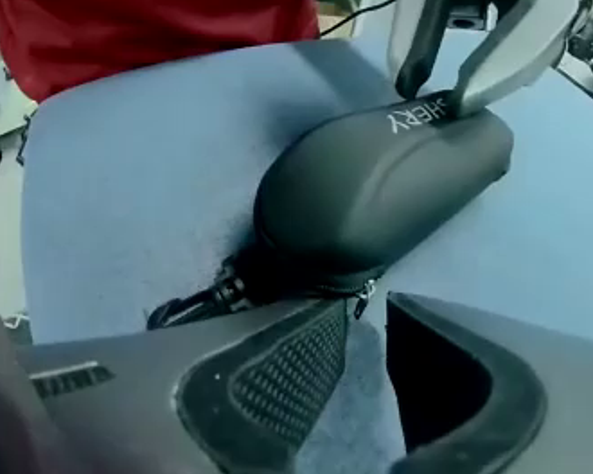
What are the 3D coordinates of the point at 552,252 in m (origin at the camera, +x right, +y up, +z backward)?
(0.193, -0.025, -0.156)

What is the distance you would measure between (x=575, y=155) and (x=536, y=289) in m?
0.242

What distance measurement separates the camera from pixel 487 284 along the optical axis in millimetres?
145

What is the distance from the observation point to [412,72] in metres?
0.123

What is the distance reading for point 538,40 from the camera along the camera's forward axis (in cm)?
7.7

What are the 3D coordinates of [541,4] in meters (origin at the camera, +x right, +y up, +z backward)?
(0.123, 0.115, -0.067)

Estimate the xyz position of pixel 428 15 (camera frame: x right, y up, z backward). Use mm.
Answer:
(70, 124, -106)

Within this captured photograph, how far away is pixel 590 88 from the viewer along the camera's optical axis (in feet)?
6.778

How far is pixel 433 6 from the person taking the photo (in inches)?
4.05

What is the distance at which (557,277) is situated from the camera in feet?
0.479

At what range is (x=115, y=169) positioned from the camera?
0.542 feet

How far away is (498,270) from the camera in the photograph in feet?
0.491

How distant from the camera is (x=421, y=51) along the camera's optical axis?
11.6cm
